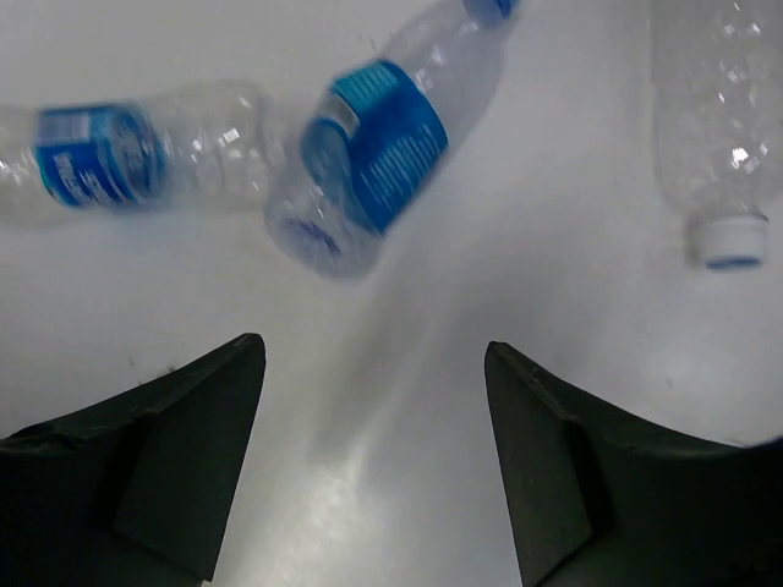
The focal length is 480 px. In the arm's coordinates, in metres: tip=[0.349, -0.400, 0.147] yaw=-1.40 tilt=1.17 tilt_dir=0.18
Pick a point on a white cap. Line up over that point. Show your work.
White cap: pixel (729, 243)
Spot straight below the gripper: (386, 391)
Offset right in the picture ≈ 0.176 m
Offset up in the picture ≈ 0.069 m
Picture right, in the arm's axes = (cos(yaw), sin(yaw)) = (cos(-1.40), sin(-1.40)) = (0.170, -0.985)
Picture up, in the arm's axes = (-sin(yaw), cos(yaw)) = (0.985, 0.170)
Move = offset right · picture right + offset up · picture up = 0.176 · (0.170, -0.985) + 0.069 · (0.985, 0.170) = (0.098, -0.162) m
Goal = tip + move = (0.349, -0.400) + (0.098, -0.162) = (0.447, -0.562) m
Length of the move = √(0.098² + (-0.162)²) = 0.189 m
Lined up to begin with (within 0.02 m)? 0.189 ≥ 0.02, so no
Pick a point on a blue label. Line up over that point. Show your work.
Blue label: pixel (99, 155)
Spot straight below the gripper: (386, 391)
Offset right in the picture ≈ -0.150 m
Offset up in the picture ≈ 0.115 m
Picture right, in the arm's axes = (cos(yaw), sin(yaw)) = (cos(-1.40), sin(-1.40)) = (0.170, -0.985)
Picture up, in the arm's axes = (-sin(yaw), cos(yaw)) = (0.985, 0.170)
Move = offset right · picture right + offset up · picture up = -0.150 · (0.170, -0.985) + 0.115 · (0.985, 0.170) = (0.088, 0.167) m
Goal = tip + move = (0.349, -0.400) + (0.088, 0.167) = (0.437, -0.233) m
Length of the move = √(0.088² + 0.167²) = 0.189 m
Lined up to begin with (within 0.02 m)? 0.189 ≥ 0.02, so no
